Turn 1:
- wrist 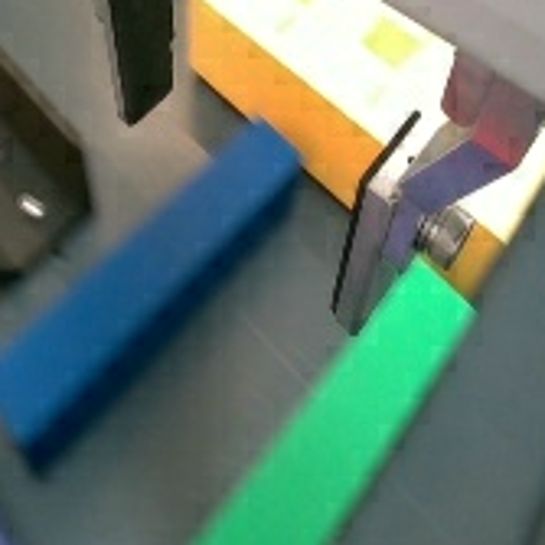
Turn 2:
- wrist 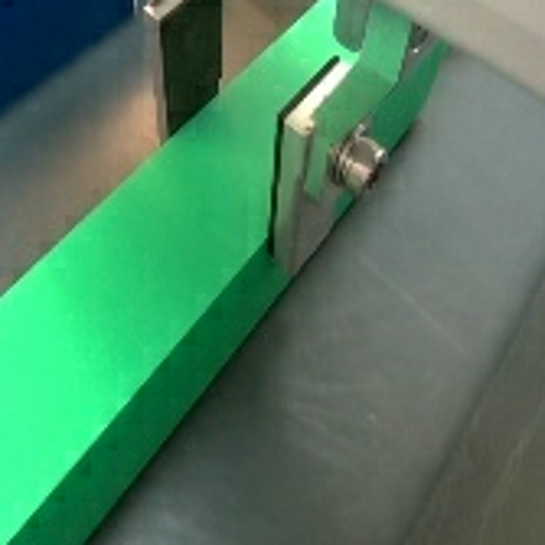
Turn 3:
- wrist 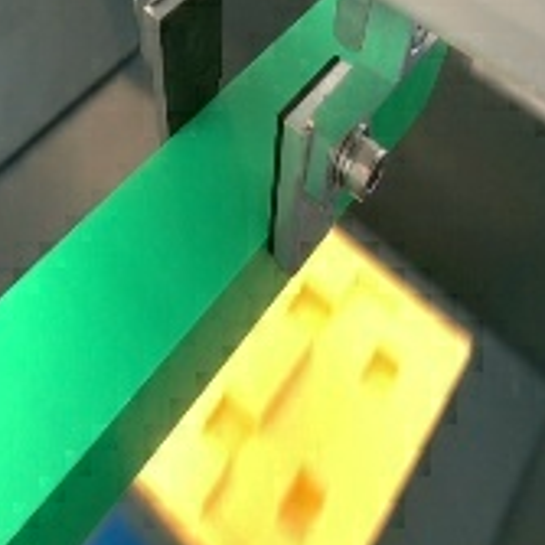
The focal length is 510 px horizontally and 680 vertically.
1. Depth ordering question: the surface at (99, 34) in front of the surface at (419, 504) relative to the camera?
no
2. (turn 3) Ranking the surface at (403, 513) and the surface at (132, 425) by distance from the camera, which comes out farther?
the surface at (403, 513)
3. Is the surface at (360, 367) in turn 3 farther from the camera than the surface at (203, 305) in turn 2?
yes
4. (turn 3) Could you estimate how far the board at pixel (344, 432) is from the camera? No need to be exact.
~38 centimeters
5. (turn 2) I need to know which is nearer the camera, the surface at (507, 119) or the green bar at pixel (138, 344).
the green bar at pixel (138, 344)
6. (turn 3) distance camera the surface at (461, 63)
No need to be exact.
~40 centimeters
